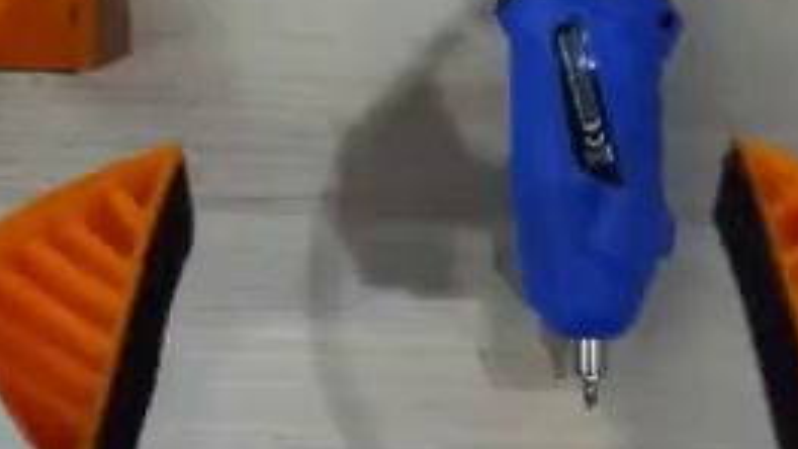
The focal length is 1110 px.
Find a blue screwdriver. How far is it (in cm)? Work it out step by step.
Position in the image: (584, 19)
Endpoints: (504, 38), (676, 26)
Apparent span = sqrt((676 - 504)^2 + (38 - 26)^2) = 172 px
Real span: about 5.3 cm
Distance = focal length * real span / apparent span = 1110 * 5.3 / 172 = 34.2 cm
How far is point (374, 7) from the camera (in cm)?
36.9
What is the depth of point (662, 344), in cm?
36.7
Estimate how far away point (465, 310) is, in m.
0.37
